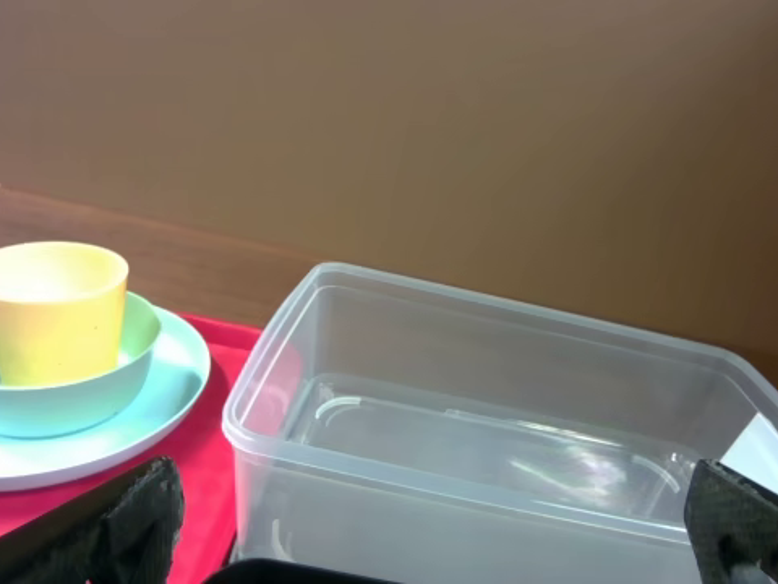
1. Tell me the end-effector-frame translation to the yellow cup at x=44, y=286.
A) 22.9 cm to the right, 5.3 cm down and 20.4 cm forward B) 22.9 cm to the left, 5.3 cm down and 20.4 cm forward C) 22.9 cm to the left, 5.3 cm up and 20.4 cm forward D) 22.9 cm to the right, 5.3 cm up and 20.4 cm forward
B)
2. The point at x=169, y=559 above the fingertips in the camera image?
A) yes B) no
B)
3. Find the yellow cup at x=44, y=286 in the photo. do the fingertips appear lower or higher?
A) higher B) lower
B)
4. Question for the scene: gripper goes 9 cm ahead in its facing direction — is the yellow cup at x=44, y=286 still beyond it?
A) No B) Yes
B)
